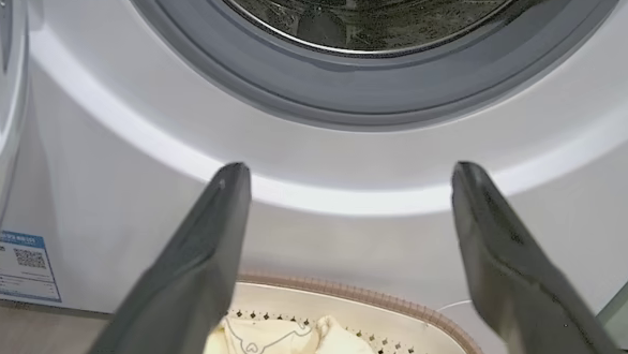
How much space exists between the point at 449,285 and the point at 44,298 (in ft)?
1.313

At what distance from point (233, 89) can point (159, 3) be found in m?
0.076

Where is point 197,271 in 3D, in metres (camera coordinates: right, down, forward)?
(-0.018, 0.014, 0.084)

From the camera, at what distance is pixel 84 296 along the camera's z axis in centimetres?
55.2

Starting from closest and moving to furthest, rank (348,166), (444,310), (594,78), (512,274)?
(512,274) → (594,78) → (348,166) → (444,310)

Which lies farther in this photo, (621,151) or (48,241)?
(48,241)

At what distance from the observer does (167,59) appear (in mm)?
359

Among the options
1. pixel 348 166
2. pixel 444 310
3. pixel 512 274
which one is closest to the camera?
pixel 512 274

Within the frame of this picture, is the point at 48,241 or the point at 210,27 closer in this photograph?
the point at 210,27

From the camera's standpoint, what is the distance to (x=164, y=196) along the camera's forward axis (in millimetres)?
428

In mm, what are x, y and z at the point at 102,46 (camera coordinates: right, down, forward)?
(-143, -87, 354)

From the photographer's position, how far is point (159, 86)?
1.229ft

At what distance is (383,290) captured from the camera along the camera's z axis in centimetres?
49.7

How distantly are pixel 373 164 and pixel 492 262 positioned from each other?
33.2 cm

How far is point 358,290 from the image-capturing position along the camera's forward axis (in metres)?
0.483

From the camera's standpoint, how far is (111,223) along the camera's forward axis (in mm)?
461

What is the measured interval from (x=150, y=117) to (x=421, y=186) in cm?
21.4

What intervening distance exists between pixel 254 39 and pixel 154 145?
0.355ft

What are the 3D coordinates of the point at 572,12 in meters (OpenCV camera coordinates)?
(0.161, -0.101, 0.304)

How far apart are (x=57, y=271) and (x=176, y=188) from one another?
0.608 feet

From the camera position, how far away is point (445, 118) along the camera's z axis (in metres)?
0.374

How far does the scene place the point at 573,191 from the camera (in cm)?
38.7

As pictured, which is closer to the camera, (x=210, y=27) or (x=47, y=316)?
(x=210, y=27)
